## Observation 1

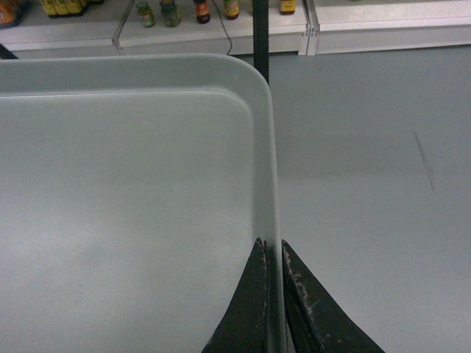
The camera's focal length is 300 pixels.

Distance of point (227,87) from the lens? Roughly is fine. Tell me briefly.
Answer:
Around 14 cm.
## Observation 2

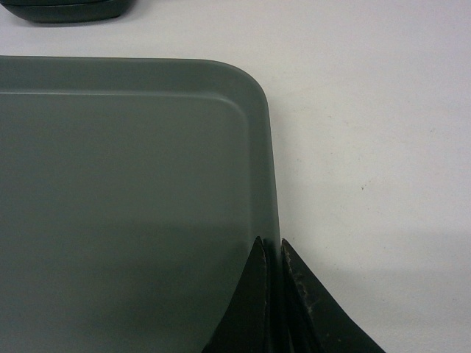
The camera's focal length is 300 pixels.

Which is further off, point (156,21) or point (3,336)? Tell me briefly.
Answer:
Point (156,21) is deeper.
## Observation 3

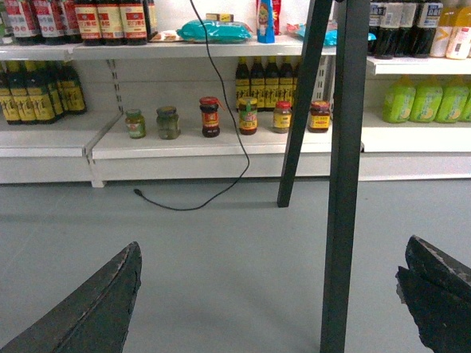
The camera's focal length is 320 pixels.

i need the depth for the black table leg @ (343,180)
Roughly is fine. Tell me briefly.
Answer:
It's roughly 51 cm from the lens.
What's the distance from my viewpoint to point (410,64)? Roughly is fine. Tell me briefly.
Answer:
About 104 cm.
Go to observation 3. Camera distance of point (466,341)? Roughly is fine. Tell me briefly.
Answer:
It's roughly 7 cm from the lens.
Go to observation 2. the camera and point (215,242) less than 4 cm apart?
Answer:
No.
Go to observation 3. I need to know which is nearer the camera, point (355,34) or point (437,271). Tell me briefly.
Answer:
It looks like point (437,271) is nearer.
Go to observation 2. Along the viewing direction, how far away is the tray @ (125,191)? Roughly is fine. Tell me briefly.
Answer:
That's 12 cm.
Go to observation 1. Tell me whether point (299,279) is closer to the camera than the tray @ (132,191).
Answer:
Yes.
